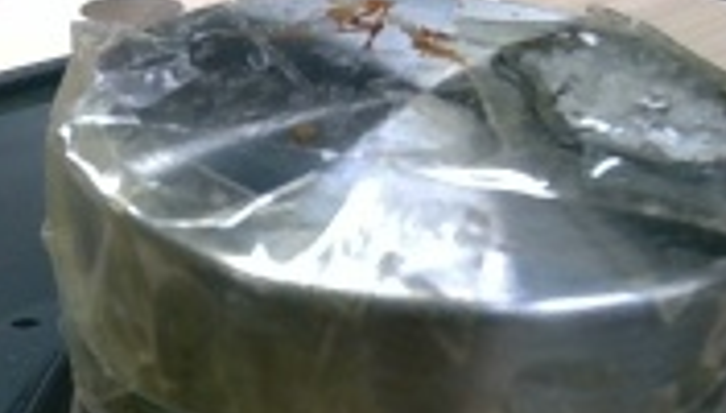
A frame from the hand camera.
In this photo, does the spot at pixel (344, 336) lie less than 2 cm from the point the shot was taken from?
no
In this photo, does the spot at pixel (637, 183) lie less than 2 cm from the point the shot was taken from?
no
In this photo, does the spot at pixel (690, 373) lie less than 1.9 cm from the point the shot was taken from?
no
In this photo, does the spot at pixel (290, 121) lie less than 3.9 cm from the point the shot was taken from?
no
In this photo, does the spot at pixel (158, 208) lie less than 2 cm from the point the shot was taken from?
no
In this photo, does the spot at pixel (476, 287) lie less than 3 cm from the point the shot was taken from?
no
